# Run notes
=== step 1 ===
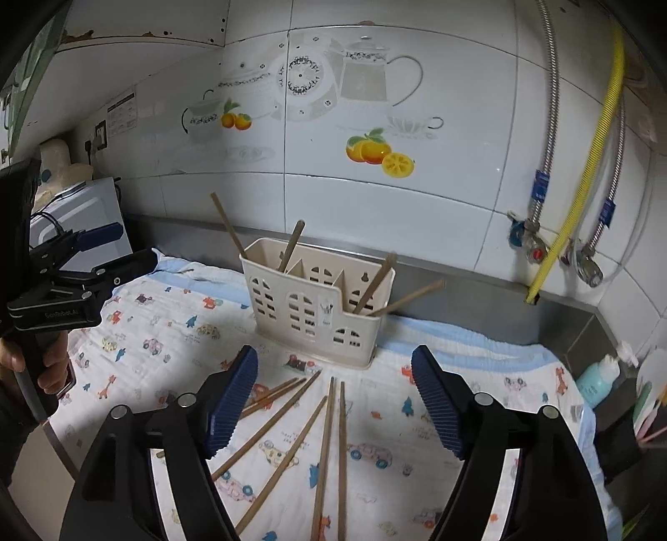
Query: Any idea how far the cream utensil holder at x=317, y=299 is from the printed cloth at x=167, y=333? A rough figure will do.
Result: About 29 centimetres.
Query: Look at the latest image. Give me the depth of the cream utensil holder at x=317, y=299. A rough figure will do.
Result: About 30 centimetres.
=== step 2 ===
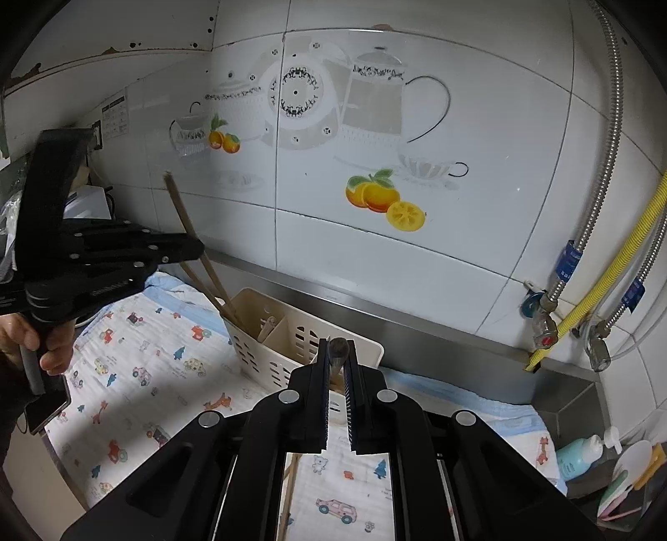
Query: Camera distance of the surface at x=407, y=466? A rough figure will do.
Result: About 5 centimetres.
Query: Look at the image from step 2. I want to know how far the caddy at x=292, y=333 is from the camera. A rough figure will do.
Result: About 34 centimetres.
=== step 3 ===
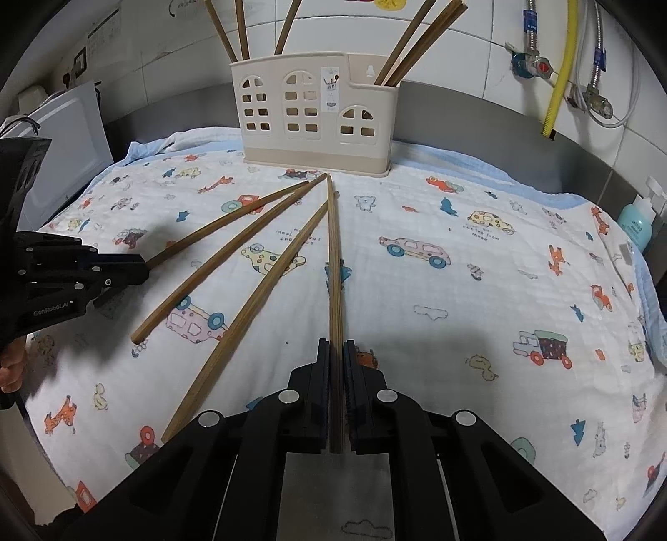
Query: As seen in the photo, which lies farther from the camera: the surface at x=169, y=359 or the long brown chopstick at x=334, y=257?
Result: The long brown chopstick at x=334, y=257.
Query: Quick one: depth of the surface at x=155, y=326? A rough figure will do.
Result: About 14 centimetres.
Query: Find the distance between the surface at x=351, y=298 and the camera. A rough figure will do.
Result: About 16 centimetres.
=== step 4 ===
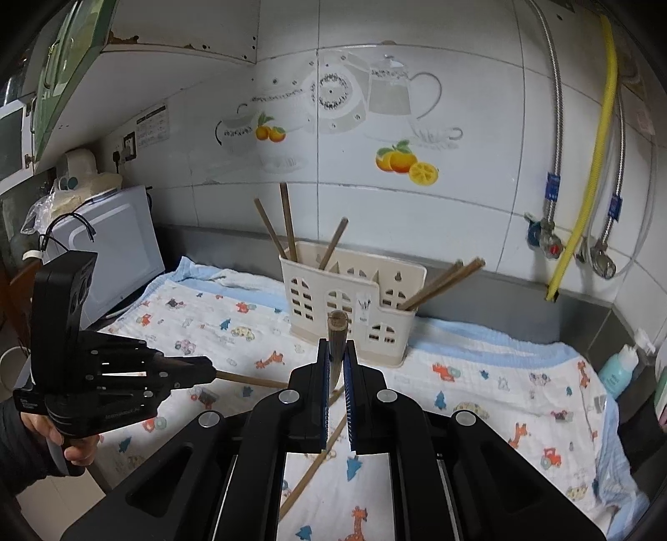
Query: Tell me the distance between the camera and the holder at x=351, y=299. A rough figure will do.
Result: About 32 centimetres.
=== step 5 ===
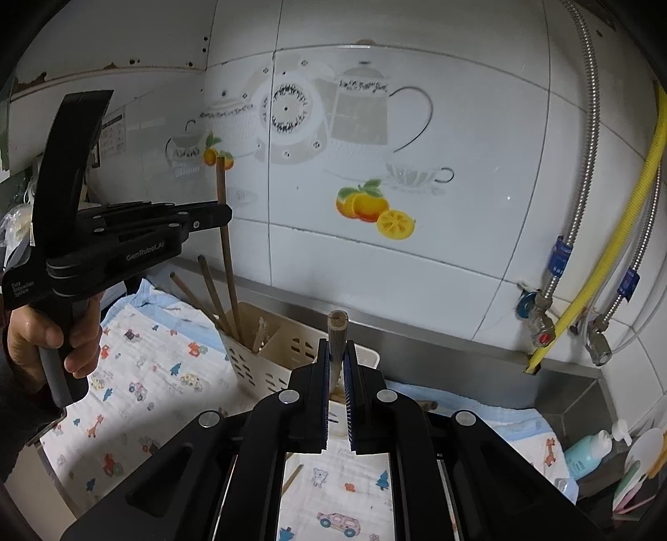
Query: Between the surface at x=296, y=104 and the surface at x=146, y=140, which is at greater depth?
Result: The surface at x=146, y=140.
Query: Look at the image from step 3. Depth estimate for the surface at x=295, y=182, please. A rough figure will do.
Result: About 26 centimetres.
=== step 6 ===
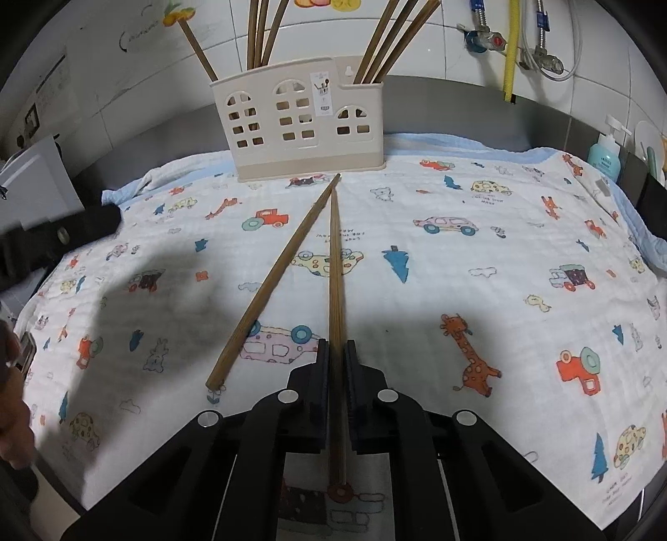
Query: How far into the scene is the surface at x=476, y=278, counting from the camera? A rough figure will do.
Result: About 16 centimetres.
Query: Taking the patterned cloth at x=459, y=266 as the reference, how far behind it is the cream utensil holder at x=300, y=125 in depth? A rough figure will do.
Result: About 8 centimetres.
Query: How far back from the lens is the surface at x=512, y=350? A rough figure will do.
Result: About 12 centimetres.
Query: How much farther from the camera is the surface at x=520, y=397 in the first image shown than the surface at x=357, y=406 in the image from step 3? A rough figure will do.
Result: 23 centimetres.
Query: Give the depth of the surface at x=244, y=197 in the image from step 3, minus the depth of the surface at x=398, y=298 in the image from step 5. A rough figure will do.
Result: -11 centimetres.
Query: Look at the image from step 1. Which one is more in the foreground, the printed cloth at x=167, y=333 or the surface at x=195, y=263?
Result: The printed cloth at x=167, y=333.
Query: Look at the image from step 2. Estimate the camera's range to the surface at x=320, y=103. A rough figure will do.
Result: About 24 centimetres.
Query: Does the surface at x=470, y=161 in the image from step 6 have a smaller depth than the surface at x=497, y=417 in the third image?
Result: No.
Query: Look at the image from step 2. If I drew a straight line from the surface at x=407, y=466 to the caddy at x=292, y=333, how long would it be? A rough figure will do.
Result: About 30 centimetres.
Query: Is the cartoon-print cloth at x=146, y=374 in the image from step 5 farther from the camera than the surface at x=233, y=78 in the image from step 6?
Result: Yes.
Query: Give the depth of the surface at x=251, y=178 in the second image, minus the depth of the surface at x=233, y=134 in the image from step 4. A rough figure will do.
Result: -9 centimetres.
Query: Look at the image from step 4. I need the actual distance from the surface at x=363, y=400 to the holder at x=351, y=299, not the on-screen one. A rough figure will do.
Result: About 24 centimetres.
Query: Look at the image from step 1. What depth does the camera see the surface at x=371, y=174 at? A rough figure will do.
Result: About 35 centimetres.
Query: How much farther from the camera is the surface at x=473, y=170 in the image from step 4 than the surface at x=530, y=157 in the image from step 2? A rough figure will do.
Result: 13 centimetres.
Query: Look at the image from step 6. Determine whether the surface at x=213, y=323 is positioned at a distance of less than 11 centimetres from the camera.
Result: No.
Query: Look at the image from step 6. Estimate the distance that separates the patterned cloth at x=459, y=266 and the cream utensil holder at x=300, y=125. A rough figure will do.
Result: About 22 centimetres.
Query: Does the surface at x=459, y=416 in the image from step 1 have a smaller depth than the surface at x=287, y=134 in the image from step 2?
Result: Yes.
